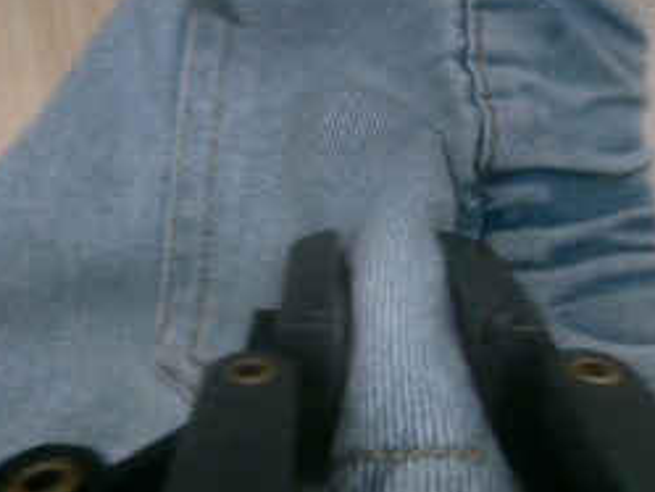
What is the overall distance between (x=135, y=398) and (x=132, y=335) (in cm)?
1.8

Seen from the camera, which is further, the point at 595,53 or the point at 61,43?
the point at 61,43

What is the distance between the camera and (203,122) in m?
0.169

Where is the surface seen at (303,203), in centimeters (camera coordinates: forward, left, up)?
(14.9, 0.6, 1.1)

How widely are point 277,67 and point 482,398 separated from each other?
122 millimetres

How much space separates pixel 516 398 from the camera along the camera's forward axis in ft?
0.241

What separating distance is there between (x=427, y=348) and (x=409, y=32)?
10.6 cm

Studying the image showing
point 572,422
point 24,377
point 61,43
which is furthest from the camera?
point 61,43

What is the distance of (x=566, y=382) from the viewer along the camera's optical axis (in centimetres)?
6.6

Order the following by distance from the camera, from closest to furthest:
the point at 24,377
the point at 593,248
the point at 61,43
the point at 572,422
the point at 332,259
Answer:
1. the point at 572,422
2. the point at 332,259
3. the point at 593,248
4. the point at 24,377
5. the point at 61,43

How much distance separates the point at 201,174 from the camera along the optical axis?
6.61 inches

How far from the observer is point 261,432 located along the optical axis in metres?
0.059

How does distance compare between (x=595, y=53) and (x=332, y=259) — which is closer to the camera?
(x=332, y=259)

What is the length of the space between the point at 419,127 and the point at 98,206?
0.335 feet

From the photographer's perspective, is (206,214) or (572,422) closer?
(572,422)

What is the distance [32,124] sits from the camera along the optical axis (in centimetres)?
19.3

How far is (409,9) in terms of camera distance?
6.19 inches

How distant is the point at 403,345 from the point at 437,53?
3.78 inches

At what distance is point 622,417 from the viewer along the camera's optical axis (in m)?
0.061

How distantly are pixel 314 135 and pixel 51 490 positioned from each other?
0.369 feet

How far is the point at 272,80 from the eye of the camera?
0.166 m

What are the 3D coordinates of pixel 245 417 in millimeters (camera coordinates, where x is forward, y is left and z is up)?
(61, 9, -18)

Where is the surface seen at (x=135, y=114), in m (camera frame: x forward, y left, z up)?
(0.180, 0.061, 0.042)
